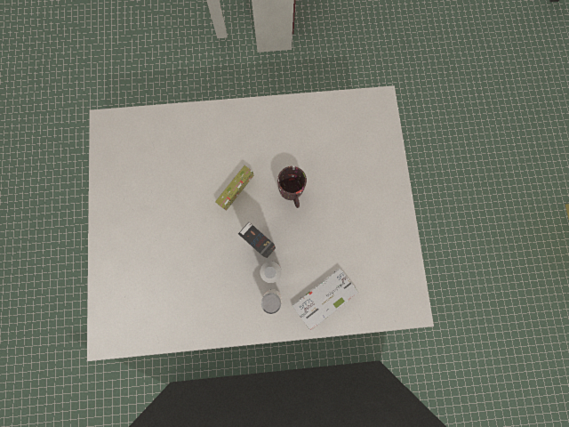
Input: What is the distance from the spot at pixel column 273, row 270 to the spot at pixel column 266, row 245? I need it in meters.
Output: 0.078 m
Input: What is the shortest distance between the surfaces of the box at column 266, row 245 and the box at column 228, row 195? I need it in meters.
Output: 0.113 m
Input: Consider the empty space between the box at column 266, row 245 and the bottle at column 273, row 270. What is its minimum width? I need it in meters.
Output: 0.013 m
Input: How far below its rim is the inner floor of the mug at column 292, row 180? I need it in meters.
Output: 0.097 m
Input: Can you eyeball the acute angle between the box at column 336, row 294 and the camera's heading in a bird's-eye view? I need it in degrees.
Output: 49°
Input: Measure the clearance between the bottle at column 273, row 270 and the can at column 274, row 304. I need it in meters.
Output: 0.025 m
